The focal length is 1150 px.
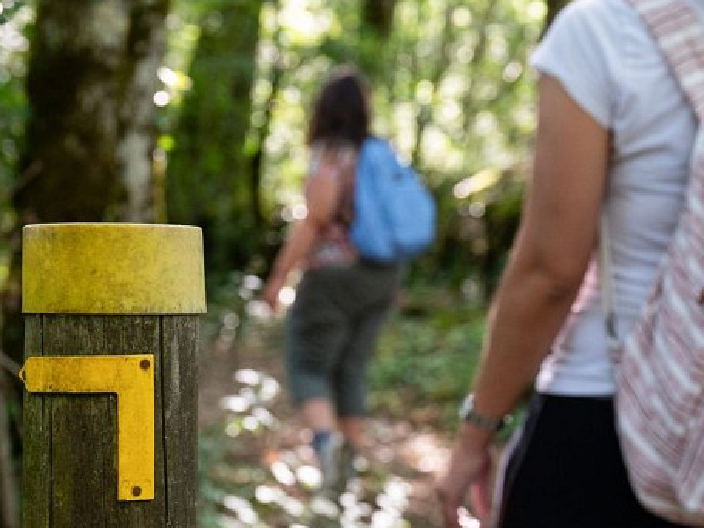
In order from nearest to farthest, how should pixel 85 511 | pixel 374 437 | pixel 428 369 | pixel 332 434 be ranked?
pixel 85 511 < pixel 332 434 < pixel 374 437 < pixel 428 369

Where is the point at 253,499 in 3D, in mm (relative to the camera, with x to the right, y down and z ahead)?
(-462, 1108, 5403)

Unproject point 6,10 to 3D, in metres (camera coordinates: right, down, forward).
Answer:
(-1.02, -0.75, 3.37)

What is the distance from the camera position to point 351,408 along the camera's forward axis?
6.26 m

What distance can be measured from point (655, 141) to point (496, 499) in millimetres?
699

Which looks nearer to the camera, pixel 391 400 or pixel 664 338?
pixel 664 338

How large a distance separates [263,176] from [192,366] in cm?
1350

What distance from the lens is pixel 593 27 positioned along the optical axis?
5.96 ft

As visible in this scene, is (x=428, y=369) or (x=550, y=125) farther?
(x=428, y=369)

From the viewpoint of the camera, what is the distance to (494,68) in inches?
772

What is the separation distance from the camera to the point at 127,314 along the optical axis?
137 cm

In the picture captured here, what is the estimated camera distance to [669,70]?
1.79 metres

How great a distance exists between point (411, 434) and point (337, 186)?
3400mm

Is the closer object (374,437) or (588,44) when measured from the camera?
(588,44)

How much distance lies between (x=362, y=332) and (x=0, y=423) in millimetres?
2268

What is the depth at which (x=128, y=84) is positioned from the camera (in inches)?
194

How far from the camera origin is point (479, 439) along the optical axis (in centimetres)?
207

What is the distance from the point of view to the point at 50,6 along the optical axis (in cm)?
481

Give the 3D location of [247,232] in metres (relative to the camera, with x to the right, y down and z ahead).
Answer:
(-1.20, -0.37, 13.23)

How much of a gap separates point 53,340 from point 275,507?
433cm

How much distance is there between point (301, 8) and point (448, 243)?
4848 mm

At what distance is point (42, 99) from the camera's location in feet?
15.9

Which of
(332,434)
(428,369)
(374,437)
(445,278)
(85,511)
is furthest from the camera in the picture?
(445,278)
